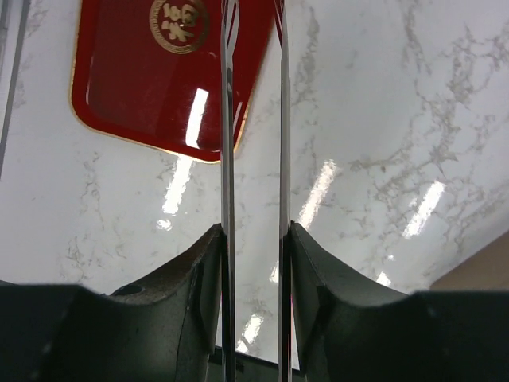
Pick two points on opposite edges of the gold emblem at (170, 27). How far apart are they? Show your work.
Real size ≈ 5.5 cm
Endpoints: (150, 27), (208, 27)
Size in the image = 208 − 150 = 58 px
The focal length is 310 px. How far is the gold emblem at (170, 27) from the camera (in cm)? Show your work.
Depth = focal length × real size / size in the image = 310 × 5.5 / 58 = 29.4 cm
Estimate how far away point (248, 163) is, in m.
0.34
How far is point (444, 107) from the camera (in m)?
0.33
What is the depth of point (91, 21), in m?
0.28
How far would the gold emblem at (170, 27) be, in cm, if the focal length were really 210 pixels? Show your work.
Depth = focal length × real size / size in the image = 210 × 5.5 / 58 = 19.9 cm
